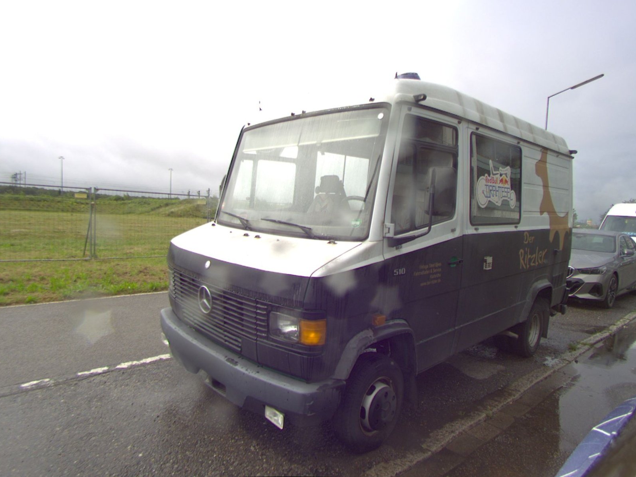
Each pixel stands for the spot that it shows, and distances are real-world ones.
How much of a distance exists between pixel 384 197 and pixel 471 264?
1324mm

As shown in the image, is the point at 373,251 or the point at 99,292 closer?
the point at 373,251

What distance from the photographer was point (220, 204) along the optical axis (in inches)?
152

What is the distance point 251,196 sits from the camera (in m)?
4.16

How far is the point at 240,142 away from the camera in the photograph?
13.0ft

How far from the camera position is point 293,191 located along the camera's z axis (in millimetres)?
4615

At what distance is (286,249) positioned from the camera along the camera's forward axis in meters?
2.63

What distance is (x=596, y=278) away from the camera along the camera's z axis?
7.87m

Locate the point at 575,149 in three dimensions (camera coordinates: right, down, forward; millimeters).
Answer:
(3381, -1133, 5456)

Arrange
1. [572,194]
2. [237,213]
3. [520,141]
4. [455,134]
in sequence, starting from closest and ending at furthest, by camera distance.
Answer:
[455,134] → [237,213] → [520,141] → [572,194]

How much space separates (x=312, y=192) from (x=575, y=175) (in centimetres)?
356

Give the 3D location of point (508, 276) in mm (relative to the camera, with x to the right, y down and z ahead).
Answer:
(1877, 362, 4069)

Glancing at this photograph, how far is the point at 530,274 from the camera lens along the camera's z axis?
4.53m

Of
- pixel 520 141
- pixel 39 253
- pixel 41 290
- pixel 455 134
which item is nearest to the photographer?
pixel 455 134

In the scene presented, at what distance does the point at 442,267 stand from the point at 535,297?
9.86 ft

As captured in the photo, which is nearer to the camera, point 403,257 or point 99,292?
point 403,257

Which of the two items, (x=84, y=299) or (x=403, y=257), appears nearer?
(x=403, y=257)

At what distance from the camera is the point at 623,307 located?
833cm

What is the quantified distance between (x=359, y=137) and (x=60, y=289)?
19.5 feet

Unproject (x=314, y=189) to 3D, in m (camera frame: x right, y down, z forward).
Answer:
(-0.05, -0.57, 4.80)

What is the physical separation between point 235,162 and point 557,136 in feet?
13.8

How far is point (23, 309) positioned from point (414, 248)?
17.4 ft

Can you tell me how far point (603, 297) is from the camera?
312 inches
